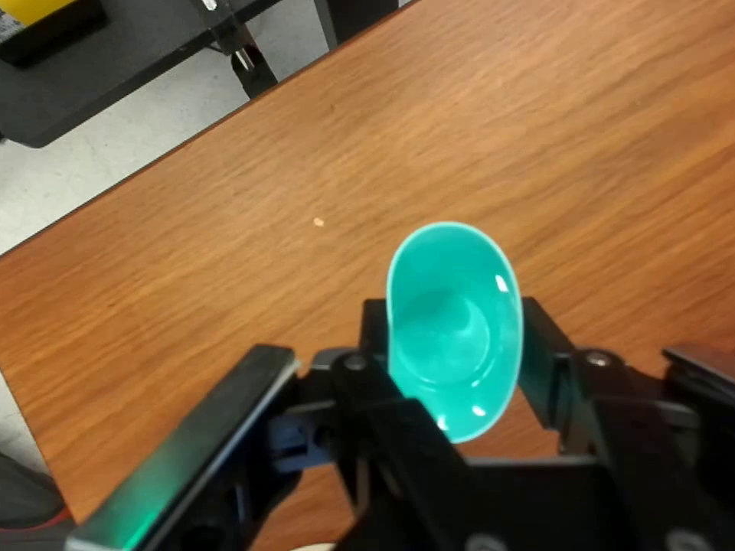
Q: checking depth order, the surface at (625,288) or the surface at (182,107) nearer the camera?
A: Of the surface at (625,288) and the surface at (182,107), the camera is closer to the surface at (625,288).
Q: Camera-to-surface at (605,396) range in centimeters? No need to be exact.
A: The camera is separated from the surface at (605,396) by 11 cm.
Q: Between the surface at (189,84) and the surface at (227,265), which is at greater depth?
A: Of the surface at (189,84) and the surface at (227,265), the camera is farther from the surface at (189,84).
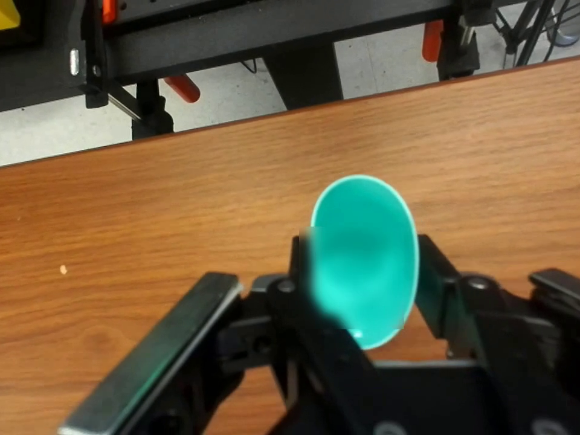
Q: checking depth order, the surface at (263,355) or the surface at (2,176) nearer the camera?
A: Of the surface at (263,355) and the surface at (2,176), the camera is closer to the surface at (263,355).
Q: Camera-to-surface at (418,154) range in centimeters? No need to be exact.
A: The camera is separated from the surface at (418,154) by 24 cm.
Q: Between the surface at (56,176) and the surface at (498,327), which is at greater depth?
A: Of the surface at (56,176) and the surface at (498,327), the camera is farther from the surface at (56,176).
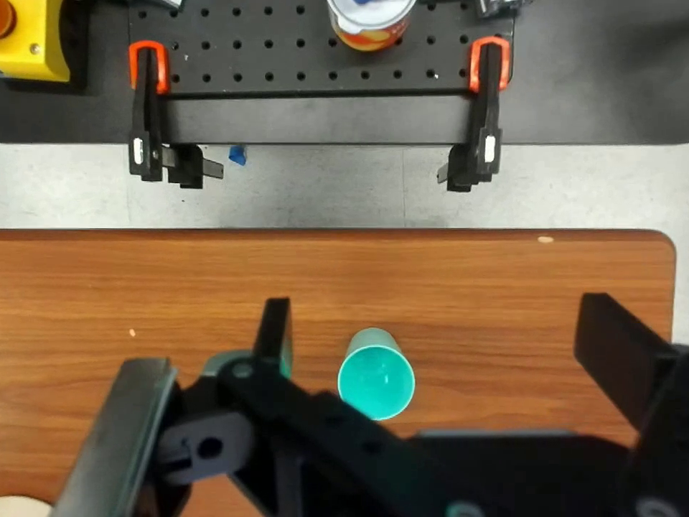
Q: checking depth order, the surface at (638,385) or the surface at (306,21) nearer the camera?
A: Of the surface at (638,385) and the surface at (306,21), the camera is closer to the surface at (638,385).
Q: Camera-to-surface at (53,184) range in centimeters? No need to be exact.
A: The camera is separated from the surface at (53,184) by 115 cm.
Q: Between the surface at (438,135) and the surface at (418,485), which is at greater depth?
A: Of the surface at (438,135) and the surface at (418,485), the camera is farther from the surface at (438,135).
